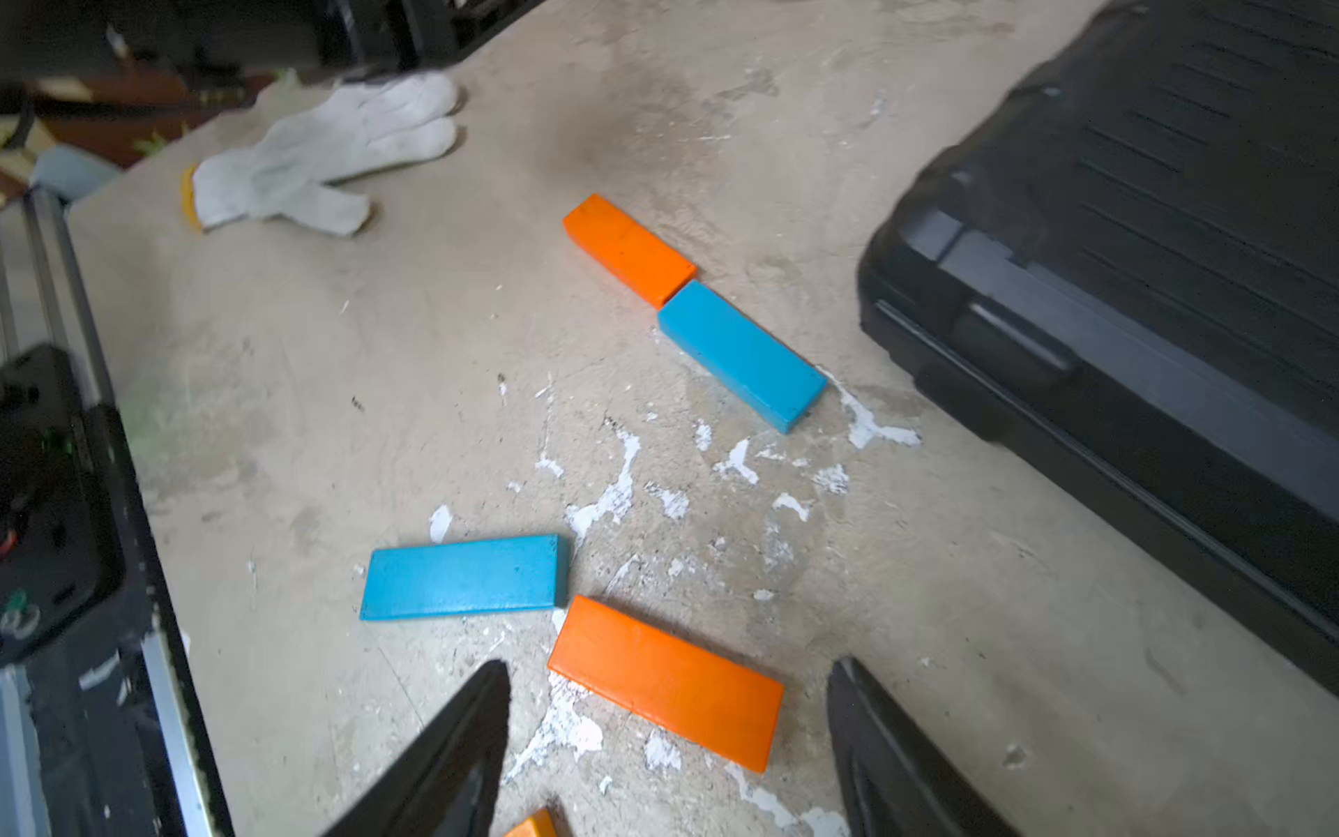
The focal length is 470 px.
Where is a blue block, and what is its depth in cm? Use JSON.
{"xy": [764, 373], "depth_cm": 22.8}
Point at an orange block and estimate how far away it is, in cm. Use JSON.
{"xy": [713, 702], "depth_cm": 17.9}
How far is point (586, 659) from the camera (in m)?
0.190
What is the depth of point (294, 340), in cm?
29.9
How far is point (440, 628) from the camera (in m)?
0.217
